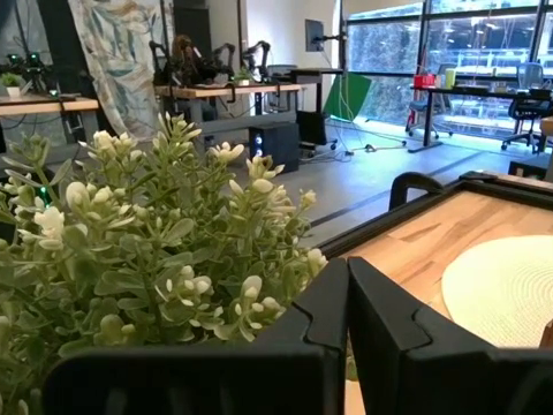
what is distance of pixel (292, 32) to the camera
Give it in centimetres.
438.2 centimetres.
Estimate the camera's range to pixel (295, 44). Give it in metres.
4.430 metres.
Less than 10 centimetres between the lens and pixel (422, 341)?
Yes.
